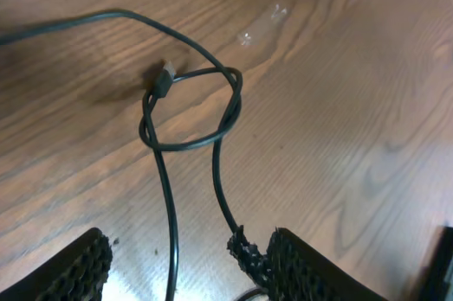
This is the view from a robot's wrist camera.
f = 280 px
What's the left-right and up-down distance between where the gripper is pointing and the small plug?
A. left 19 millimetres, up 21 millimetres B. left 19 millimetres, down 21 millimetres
A
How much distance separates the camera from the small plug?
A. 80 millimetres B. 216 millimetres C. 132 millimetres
B
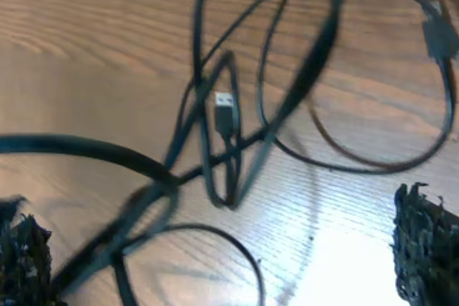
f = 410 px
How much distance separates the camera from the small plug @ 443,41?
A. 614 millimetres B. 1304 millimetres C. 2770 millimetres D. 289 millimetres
D
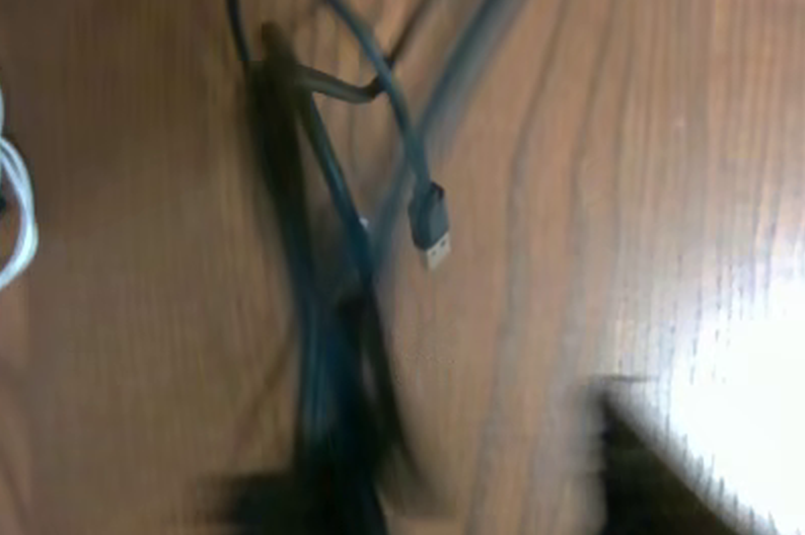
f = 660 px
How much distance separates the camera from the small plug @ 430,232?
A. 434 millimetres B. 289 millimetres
B
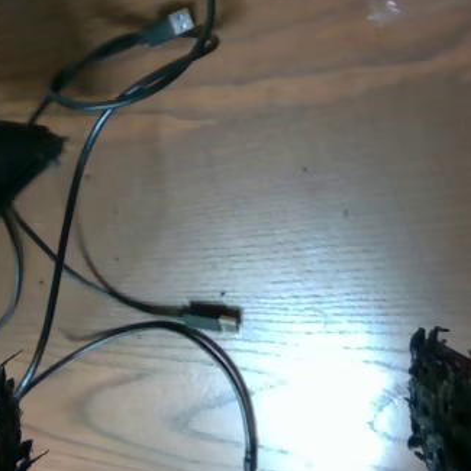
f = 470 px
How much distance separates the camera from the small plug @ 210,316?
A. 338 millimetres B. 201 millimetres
A
